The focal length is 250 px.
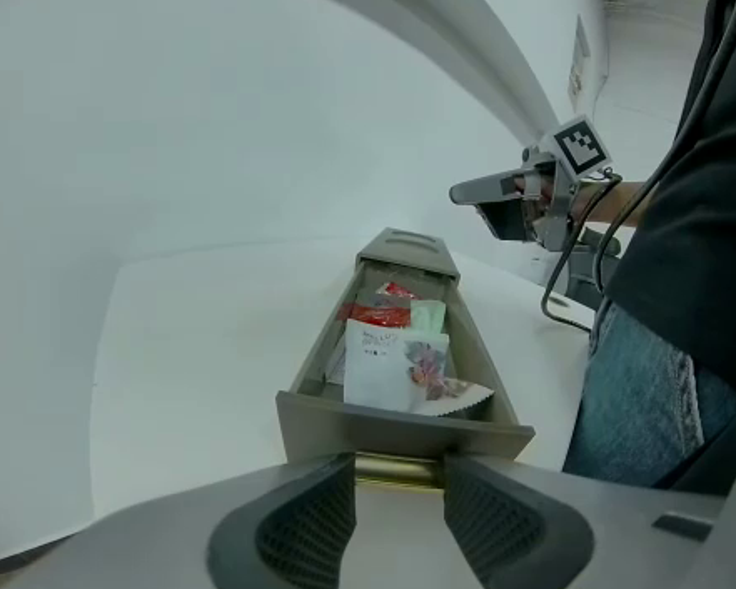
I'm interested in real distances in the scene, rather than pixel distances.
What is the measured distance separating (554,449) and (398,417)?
0.458 feet

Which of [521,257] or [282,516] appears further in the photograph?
[521,257]

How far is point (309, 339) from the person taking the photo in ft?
0.772

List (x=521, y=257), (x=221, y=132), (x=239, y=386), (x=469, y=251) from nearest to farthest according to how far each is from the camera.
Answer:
(x=239, y=386)
(x=221, y=132)
(x=469, y=251)
(x=521, y=257)

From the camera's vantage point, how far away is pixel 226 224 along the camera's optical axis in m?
0.482

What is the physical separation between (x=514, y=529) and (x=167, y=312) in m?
0.335

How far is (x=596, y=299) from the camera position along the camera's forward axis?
130.1cm

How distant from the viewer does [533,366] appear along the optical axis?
23.8 cm

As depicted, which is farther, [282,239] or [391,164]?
[391,164]

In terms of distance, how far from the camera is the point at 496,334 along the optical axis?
0.300 metres

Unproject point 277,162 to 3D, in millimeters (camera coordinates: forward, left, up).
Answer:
(501, 189, 276)

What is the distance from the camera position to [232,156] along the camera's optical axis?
1.440 ft

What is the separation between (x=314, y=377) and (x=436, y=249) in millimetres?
314

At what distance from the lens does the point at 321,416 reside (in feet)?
0.338

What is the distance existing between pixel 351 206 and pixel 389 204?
0.453ft

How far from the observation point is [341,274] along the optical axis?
1.358ft

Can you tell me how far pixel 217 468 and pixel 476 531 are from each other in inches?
5.20

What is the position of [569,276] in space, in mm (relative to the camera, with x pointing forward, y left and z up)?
(1458, -1403, 174)

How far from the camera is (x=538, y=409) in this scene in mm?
171

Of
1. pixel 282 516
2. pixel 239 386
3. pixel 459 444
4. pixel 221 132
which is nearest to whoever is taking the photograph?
pixel 282 516

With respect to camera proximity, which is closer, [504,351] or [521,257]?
[504,351]

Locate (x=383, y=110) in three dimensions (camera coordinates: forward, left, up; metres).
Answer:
(0.598, -0.028, 0.480)

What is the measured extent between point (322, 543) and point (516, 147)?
5.111ft
